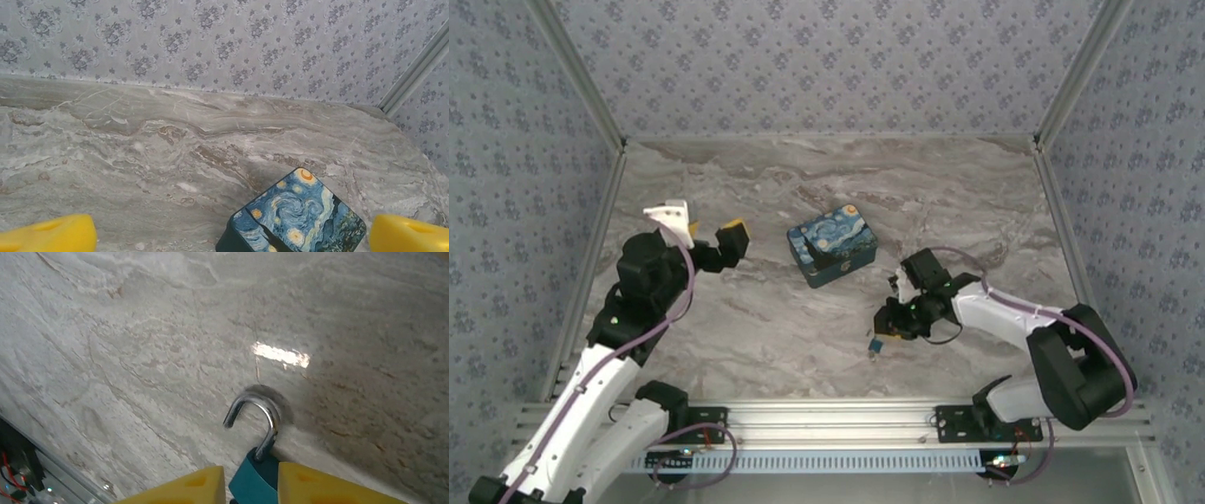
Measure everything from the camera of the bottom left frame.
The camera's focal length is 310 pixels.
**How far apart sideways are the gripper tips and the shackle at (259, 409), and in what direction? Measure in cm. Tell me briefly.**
For the shackle at (259, 409): 0.3 cm right.

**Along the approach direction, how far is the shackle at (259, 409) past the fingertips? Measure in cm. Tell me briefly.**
Roughly 2.4 cm.

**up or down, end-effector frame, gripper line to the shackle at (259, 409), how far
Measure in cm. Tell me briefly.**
0.9 cm up in the wrist view.

